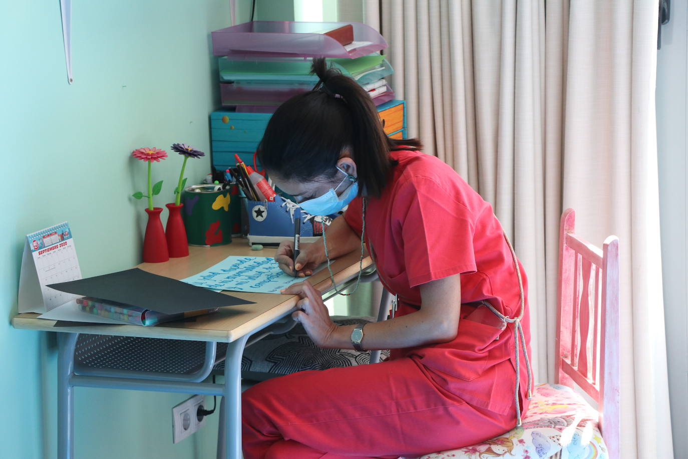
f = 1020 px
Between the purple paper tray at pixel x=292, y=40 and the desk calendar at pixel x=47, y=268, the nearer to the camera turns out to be the desk calendar.
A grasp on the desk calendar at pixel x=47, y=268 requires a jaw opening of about 0.09 meters.
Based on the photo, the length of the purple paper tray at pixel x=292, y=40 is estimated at 0.34 meters.
